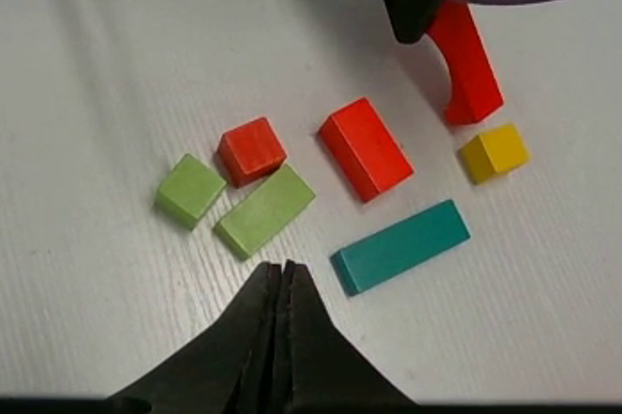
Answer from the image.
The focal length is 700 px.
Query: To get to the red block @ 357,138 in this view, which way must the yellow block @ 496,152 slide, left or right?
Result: Left.
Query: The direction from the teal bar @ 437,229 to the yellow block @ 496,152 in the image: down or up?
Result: Up.
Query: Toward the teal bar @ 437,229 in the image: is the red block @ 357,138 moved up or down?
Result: Down.
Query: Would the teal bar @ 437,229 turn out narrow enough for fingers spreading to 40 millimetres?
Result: Yes.
